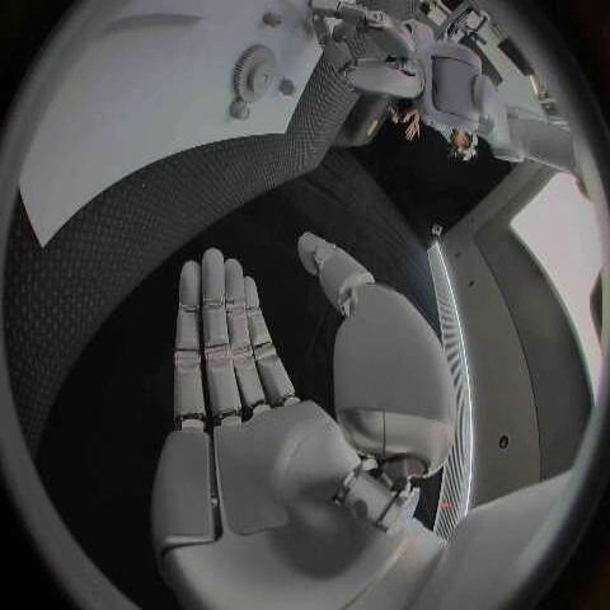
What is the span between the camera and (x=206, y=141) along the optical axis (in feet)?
0.512

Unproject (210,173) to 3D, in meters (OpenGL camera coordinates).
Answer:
(-0.132, 0.155, -0.204)

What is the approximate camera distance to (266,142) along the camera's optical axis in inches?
10.57

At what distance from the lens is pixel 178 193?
0.570 feet

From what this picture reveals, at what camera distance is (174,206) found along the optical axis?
0.181 m

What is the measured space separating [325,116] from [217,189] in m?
0.375

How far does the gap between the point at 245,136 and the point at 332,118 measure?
391 millimetres

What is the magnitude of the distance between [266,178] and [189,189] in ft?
0.764

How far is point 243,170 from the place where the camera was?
274 mm

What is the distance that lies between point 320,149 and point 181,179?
578mm

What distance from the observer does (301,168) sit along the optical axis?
54.2 cm

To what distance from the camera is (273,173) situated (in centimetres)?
39.2

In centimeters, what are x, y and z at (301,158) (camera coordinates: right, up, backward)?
(0.7, 37.4, -47.2)

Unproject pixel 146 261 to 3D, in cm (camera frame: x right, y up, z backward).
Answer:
(-21.9, 5.0, -18.4)

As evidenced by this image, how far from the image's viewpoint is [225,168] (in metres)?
0.226

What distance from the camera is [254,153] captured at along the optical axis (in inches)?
10.40
